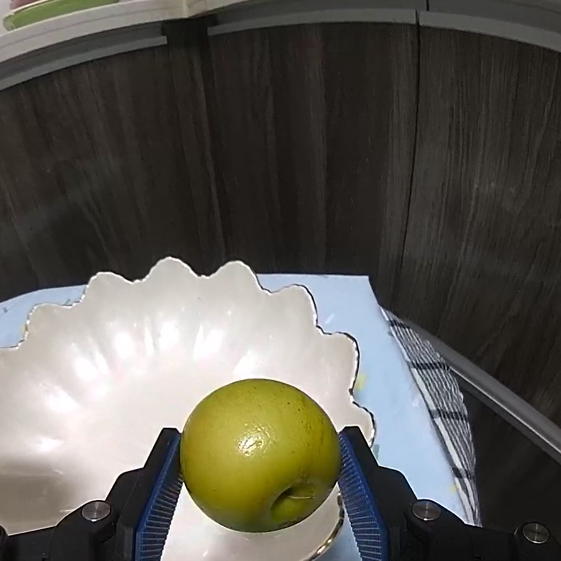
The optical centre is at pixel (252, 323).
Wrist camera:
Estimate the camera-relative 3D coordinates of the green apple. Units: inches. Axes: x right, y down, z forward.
(0.0, 1.1, 3.7)
